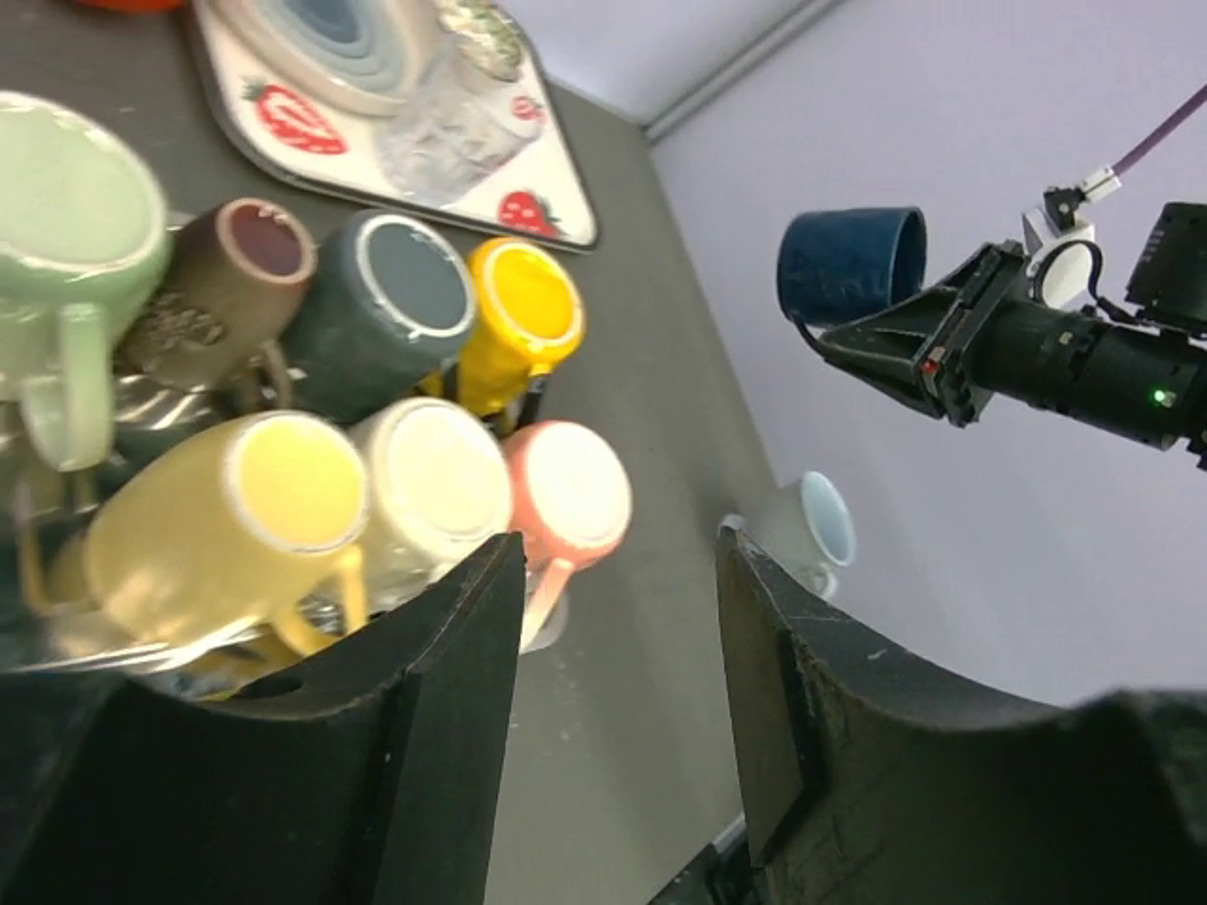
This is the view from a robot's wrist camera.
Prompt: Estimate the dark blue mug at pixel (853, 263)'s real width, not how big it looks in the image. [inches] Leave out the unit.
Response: 4.1

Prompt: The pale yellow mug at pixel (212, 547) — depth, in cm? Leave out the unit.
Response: 25.3

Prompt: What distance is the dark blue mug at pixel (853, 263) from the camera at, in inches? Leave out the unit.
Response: 19.4

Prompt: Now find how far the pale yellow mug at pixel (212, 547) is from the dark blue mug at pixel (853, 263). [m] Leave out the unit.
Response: 0.417

